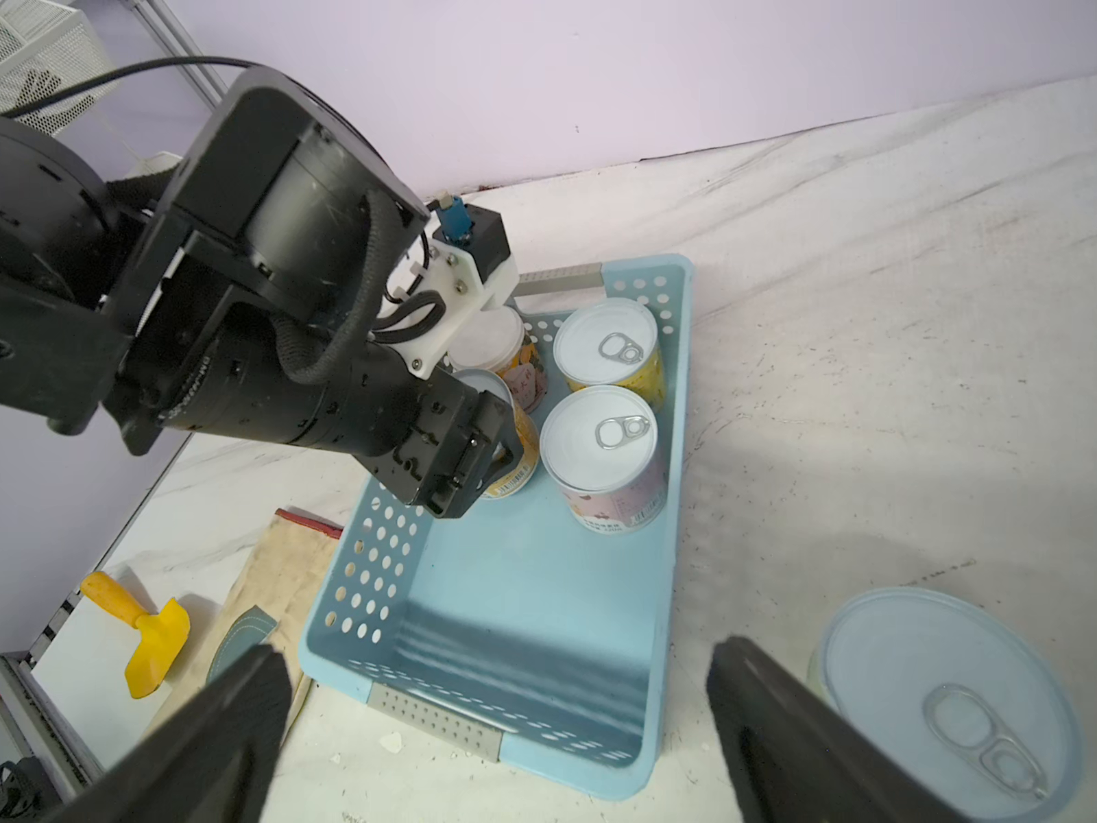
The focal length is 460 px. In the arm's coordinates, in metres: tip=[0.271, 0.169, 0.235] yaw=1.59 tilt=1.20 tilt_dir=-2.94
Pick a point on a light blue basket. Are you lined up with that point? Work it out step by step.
Light blue basket: at (503, 612)
Where the gripper would land if lowered straight down: (661, 760)
Gap right in the picture: about -0.090 m
Gap up in the picture: about 0.080 m
Picture right, in the arm's axes = (cos(yaw), sin(yaw)) = (cos(1.59), sin(1.59)) = (-0.019, 1.000)
Picture up, in the arm's axes = (-sin(yaw), cos(yaw)) = (-1.000, -0.019)
Move = gap right * picture right + gap up * picture up = -0.090 * (-0.019, 1.000) + 0.080 * (-1.000, -0.019) = (-0.078, -0.092) m
Target = tip + move = (0.271, 0.169) + (-0.078, -0.092) = (0.193, 0.077) m
Length of the move = sqrt((-0.078)^2 + (-0.092)^2) = 0.121 m
Lined up (within 0.02 m)? 0.121 >= 0.02, so no
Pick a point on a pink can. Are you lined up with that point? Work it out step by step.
Pink can: at (604, 461)
Where the gripper would land if lowered straight down: (661, 760)
Gap right in the picture: about 0.005 m, ignoring height (the point only appears left of the landing spot because of the viewpoint)
Gap up in the picture: about 0.136 m
Picture right, in the arm's axes = (cos(yaw), sin(yaw)) = (cos(1.59), sin(1.59)) = (-0.019, 1.000)
Picture up, in the arm's axes = (-sin(yaw), cos(yaw)) = (-1.000, -0.019)
Move = gap right * picture right + gap up * picture up = 0.005 * (-0.019, 1.000) + 0.136 * (-1.000, -0.019) = (-0.136, 0.002) m
Target = tip + move = (0.271, 0.169) + (-0.136, 0.002) = (0.135, 0.171) m
Length of the move = sqrt((-0.136)^2 + 0.002^2) = 0.136 m
Lined up (within 0.02 m)? 0.136 >= 0.02, so no
